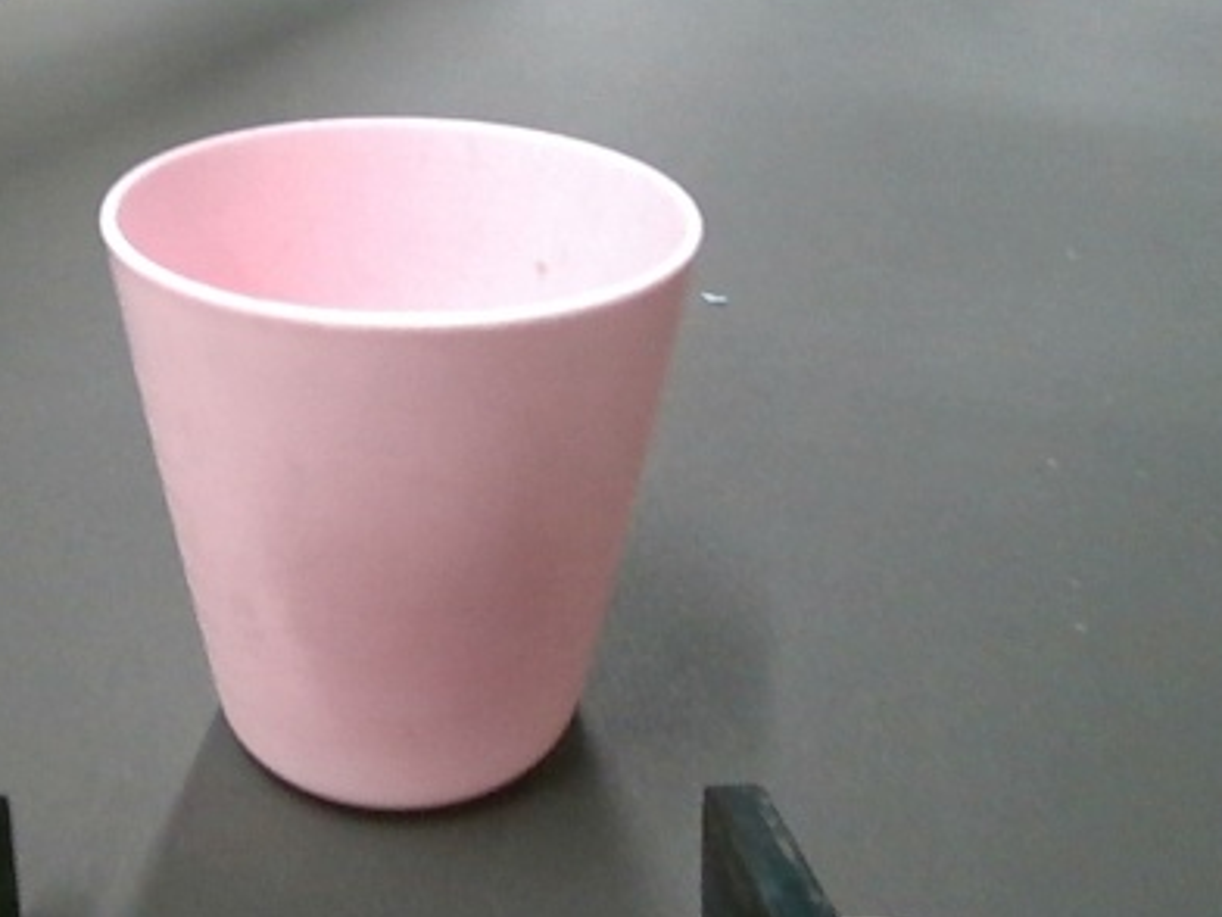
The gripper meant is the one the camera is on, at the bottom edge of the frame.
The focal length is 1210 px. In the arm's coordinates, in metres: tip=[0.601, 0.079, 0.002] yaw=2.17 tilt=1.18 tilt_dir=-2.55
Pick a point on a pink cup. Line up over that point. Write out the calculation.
Pink cup: pixel (403, 325)
Where the gripper would land: (367, 875)
Error right in the picture ≈ 0.006 m
Error up in the picture ≈ -0.004 m
Picture right, in the arm's axes = (cos(yaw), sin(yaw)) = (cos(2.17), sin(2.17)) = (-0.564, 0.826)
Picture up, in the arm's axes = (-sin(yaw), cos(yaw)) = (-0.826, -0.564)
Move = error right × picture right + error up × picture up = 0.006 × (-0.564, 0.826) + (-0.004) × (-0.826, -0.564) = (0.000, 0.007) m
New position = tip + move = (0.601, 0.079) + (0.000, 0.007) = (0.601, 0.086) m
Length of the move = √(0.000² + 0.007²) = 0.007 m
Lined up already (within 0.02 m)? 0.007 < 0.02, so yes
